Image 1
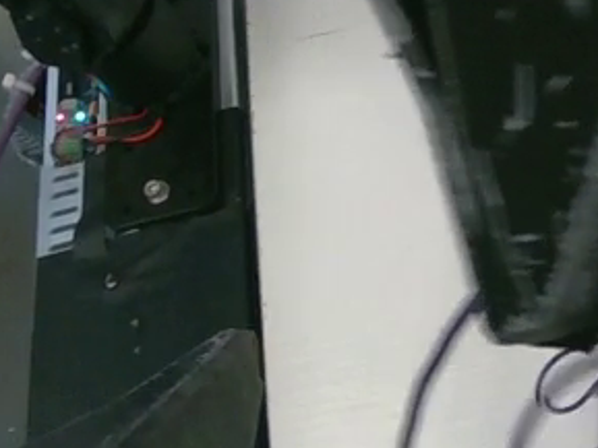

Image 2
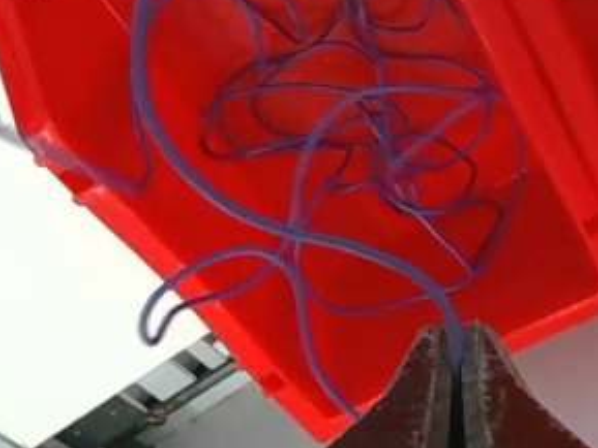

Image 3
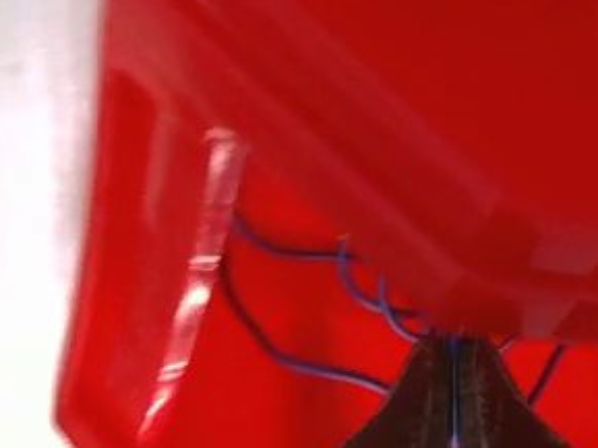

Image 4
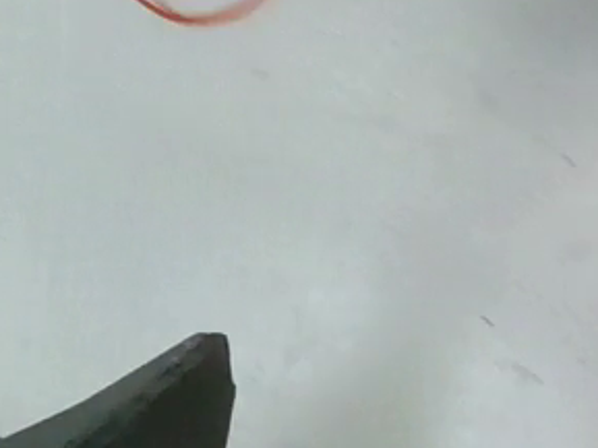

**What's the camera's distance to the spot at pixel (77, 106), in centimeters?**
Close to 32.9 centimetres.

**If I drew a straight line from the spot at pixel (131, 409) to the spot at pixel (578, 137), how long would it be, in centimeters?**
19.4 centimetres

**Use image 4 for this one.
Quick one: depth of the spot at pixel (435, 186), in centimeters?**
29.3 centimetres, roughly.

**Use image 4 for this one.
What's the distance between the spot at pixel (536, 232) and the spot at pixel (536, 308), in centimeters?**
About 3.1 centimetres.

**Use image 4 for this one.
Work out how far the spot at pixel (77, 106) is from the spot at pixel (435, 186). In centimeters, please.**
Around 12.9 centimetres, point to point.

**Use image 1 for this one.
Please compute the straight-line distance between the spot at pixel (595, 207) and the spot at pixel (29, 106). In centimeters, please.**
Just about 54.8 centimetres.

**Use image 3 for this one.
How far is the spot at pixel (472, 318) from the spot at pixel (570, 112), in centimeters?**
Just about 2.5 centimetres.

